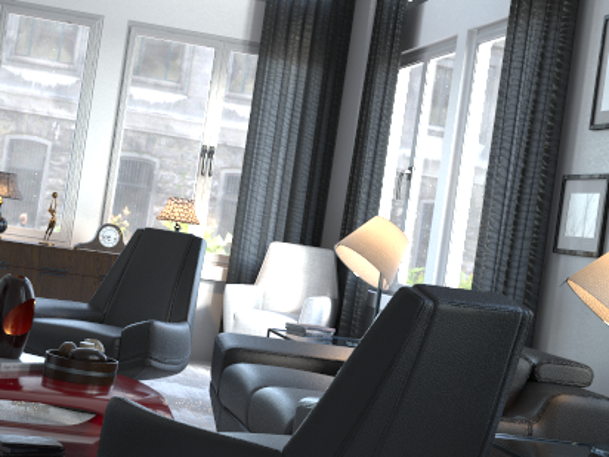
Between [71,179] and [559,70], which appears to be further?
[71,179]

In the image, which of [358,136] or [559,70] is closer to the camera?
[559,70]

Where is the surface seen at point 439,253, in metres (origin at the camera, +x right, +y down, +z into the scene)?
(0.71, 0.13, 6.92)

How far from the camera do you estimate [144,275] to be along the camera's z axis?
613cm

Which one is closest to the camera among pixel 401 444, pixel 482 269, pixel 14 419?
pixel 401 444

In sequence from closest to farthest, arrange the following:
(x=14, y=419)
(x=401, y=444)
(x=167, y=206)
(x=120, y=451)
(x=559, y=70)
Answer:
(x=401, y=444) → (x=120, y=451) → (x=14, y=419) → (x=559, y=70) → (x=167, y=206)

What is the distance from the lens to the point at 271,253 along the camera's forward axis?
832 cm

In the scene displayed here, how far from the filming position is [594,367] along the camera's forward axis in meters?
4.98

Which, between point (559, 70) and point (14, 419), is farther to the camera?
point (559, 70)

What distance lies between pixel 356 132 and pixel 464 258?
1.91 m

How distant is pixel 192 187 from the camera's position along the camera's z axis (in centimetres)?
845

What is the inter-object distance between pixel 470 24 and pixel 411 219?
50.4 inches

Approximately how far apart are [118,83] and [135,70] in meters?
0.14

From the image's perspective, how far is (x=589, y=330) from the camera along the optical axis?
5067 millimetres

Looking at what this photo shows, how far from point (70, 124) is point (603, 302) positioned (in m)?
5.40

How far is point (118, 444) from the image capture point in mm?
3010

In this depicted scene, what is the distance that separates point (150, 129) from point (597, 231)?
3.98m

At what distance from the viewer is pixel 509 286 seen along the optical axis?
5587 millimetres

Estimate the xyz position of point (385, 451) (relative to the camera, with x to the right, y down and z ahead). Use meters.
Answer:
(0.17, 0.46, 2.74)

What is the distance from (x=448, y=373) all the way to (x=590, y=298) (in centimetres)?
110

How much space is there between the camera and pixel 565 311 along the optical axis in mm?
5297

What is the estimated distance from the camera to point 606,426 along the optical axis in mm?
3911

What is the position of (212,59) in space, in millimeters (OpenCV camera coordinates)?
(-599, -1092, 8456)
